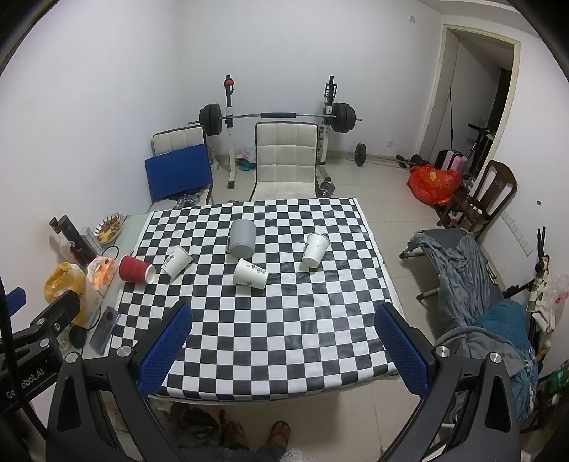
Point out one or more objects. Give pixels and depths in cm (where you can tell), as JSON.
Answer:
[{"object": "grey mug", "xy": [243, 238], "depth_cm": 65.0}, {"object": "red cup", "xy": [136, 269], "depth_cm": 56.8}, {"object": "phone", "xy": [104, 329]}]

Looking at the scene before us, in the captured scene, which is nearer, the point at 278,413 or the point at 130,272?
the point at 130,272

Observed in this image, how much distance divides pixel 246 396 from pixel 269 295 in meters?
0.291

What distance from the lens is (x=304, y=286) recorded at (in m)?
0.638

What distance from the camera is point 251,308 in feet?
1.918

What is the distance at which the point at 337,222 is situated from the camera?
81.8 cm

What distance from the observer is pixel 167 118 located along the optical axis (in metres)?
1.452

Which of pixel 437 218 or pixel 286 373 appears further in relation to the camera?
pixel 437 218

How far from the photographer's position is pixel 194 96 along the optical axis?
1788 mm

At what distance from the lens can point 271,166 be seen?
1431mm

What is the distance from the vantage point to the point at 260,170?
1.438 metres

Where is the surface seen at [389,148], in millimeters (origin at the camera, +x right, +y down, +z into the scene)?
(1459, -1282, 2598)

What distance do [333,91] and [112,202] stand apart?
6.807 ft

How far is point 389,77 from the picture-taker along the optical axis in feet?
5.911

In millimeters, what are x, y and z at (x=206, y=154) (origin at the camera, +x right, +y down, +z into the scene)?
(-525, -589, 1336)

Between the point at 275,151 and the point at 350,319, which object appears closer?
the point at 350,319

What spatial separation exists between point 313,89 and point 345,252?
6.764ft

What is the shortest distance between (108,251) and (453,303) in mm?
1852
